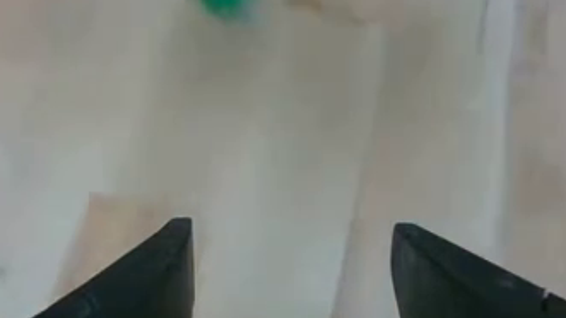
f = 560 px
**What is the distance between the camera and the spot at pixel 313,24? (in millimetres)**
218

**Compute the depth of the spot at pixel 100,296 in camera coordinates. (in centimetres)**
7.2

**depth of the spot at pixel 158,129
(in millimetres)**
196

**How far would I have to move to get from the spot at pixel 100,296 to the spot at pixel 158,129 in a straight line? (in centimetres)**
12.9

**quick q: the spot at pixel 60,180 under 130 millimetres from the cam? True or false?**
False

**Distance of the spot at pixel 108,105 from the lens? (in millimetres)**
198

